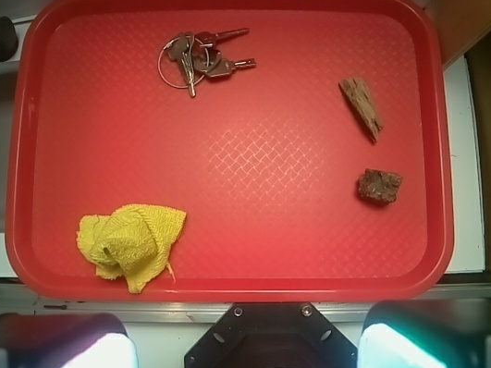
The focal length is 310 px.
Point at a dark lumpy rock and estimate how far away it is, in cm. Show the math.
Pixel: (379, 186)
Opposite edges: (357, 181), (397, 191)
Span in the image = √((397 − 357)² + (191 − 181)²) = 41 px
True span ≈ 3.8 cm
Distance = focal length × true span / span in the image = 310 × 3.8 / 41 = 28.7 cm
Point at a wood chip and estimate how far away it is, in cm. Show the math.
Pixel: (362, 106)
Opposite edges: (349, 78), (377, 135)
Span in the image = √((377 − 349)² + (135 − 78)²) = 64 px
True span ≈ 6.2 cm
Distance = focal length × true span / span in the image = 310 × 6.2 / 64 = 30.0 cm
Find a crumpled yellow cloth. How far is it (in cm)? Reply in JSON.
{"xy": [130, 242], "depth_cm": 24.9}
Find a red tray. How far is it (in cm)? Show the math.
Pixel: (262, 260)
Opposite edges: (12, 146), (448, 146)
Span in the image = 448 − 12 = 436 px
True span ≈ 42.3 cm
Distance = focal length × true span / span in the image = 310 × 42.3 / 436 = 30.1 cm
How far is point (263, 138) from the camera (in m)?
0.295
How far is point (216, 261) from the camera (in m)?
0.287
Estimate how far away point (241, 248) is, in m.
0.287
